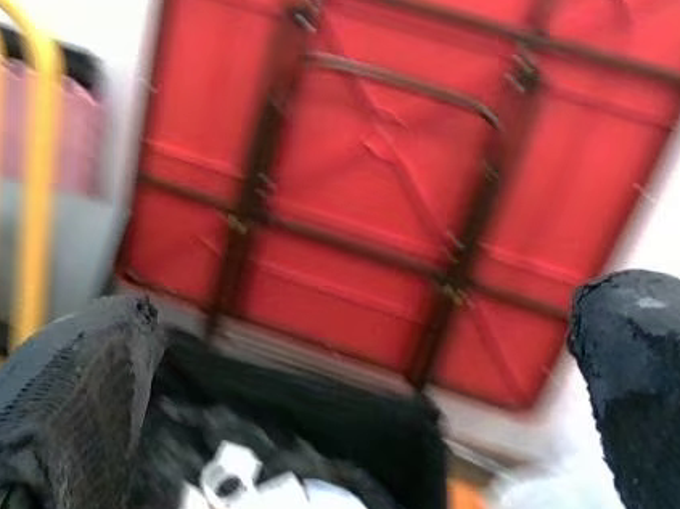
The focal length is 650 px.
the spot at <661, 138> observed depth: 105.3 cm
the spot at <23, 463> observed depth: 6.1 cm
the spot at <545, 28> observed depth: 101.6 cm
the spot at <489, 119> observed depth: 106.3 cm
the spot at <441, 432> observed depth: 96.5 cm
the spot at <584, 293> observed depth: 10.5 cm
